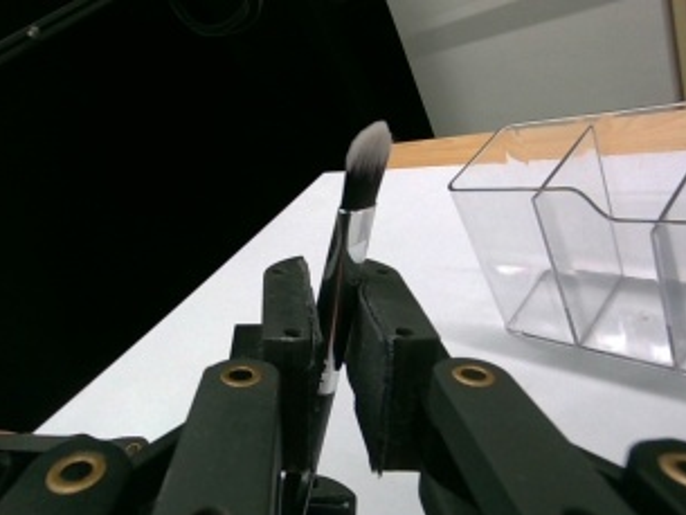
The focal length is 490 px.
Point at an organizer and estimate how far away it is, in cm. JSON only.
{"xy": [599, 221], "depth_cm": 19.1}
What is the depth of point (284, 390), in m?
0.08
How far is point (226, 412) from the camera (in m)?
0.07
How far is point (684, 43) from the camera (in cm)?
112.3
